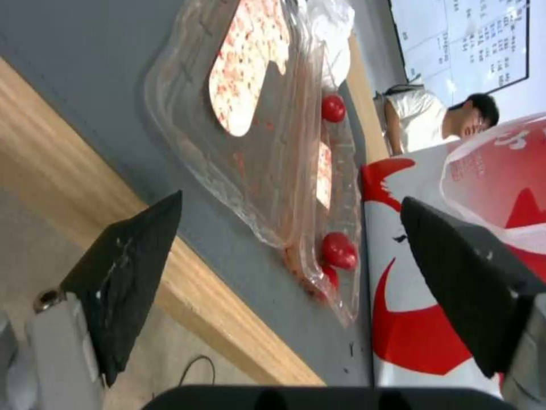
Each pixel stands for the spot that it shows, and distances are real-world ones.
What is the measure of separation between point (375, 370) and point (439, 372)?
0.072 metres

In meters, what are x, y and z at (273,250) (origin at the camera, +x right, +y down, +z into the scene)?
(0.001, 0.024, 0.197)

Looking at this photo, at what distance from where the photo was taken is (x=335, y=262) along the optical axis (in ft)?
0.809

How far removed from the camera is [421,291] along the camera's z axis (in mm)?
323

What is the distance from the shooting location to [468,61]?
2.551 meters

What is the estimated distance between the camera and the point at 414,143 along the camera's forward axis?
1.986 m

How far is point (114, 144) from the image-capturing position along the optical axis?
0.358 feet

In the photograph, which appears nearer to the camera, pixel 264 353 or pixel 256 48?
pixel 264 353

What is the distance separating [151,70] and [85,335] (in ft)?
0.318

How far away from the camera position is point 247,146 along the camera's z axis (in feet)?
0.613

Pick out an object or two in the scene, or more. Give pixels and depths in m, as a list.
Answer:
- tray (256, 131): 0.199 m

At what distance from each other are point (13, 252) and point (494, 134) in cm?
91.8

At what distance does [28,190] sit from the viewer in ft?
0.298

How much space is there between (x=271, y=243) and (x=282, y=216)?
0.039 metres

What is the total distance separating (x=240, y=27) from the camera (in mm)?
181

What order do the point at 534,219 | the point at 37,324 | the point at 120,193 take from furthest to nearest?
the point at 534,219 > the point at 120,193 > the point at 37,324

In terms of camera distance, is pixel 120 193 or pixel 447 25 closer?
pixel 120 193

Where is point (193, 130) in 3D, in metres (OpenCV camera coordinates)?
(-0.042, -0.030, 0.147)
